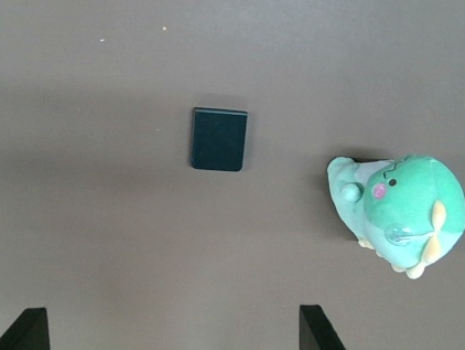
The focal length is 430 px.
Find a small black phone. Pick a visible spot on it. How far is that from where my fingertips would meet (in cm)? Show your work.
Where the fingertips would meet: at (174, 314), depth ≈ 16.4 cm
Small black phone: at (219, 138), depth ≈ 58.1 cm
Ahead = object depth - fingertip depth = 58.1 - 16.4 = 41.7 cm
Right of the fingertips ≈ 3.5 cm
Down from the fingertips ≈ -8.7 cm
Straight-line distance = sqrt(ahead^2 + right^2 + down^2) = sqrt(41.7^2 + 3.5^2 + (-8.7)^2) = 42.7 cm
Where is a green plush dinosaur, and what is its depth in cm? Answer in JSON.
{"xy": [404, 205], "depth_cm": 43.6}
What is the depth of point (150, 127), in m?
0.587
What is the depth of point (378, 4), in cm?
54.2
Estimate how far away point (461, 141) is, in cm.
58.9
